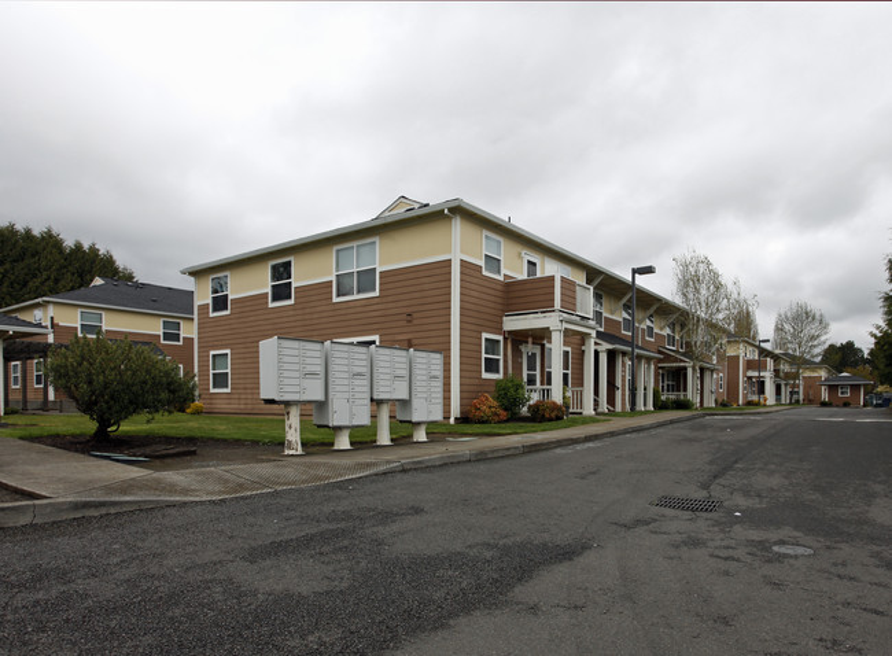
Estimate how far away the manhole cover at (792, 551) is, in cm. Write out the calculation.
Opposite edges: (771, 549), (814, 552)
Actual size ≈ 37.4 cm
Size in pixels = √((814 − 771)² + (552 − 549)²) = 43 px
Focal length ≈ 570 px
Depth = focal length × actual size / size in pixels = 570 × 37.4 / 43 = 495.8 cm
